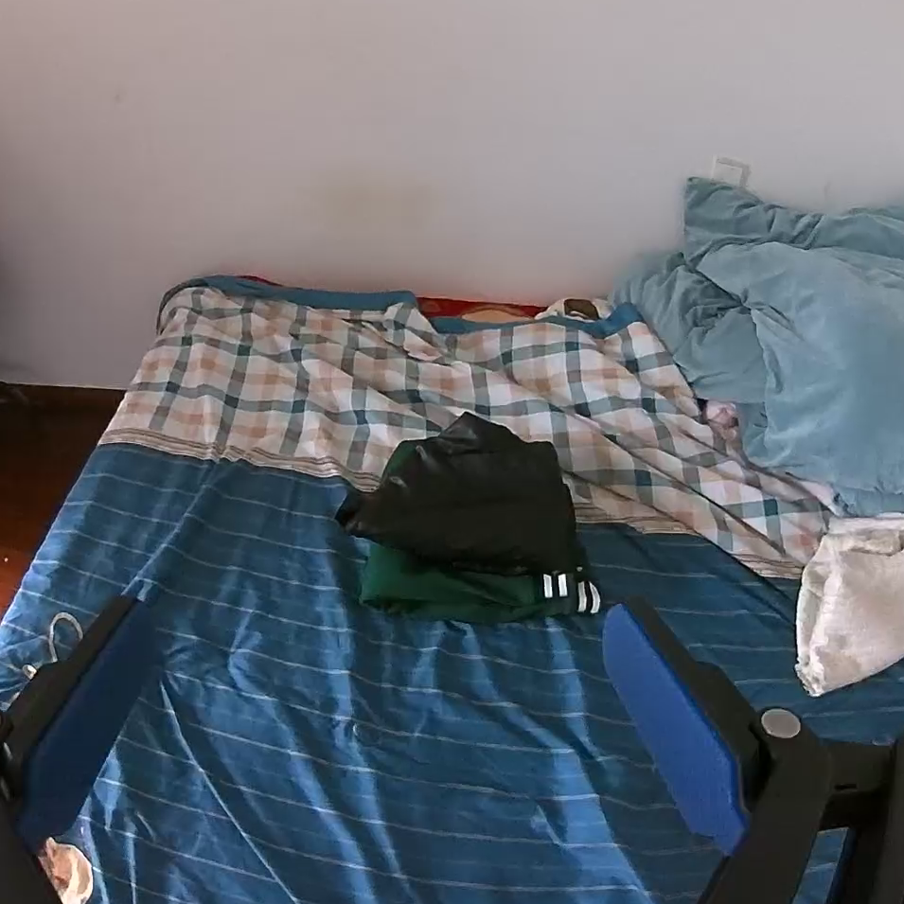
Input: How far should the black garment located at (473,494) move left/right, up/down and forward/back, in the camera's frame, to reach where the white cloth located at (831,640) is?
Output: 580mm to the right, 240mm down, 162mm back
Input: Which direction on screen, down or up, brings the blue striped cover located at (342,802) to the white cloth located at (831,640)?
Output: up
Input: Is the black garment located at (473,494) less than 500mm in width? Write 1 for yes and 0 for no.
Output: 1
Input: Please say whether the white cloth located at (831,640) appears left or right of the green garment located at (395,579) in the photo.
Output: right
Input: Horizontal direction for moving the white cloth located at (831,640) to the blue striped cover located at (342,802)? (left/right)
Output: left
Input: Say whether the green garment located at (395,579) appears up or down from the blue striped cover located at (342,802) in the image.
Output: up
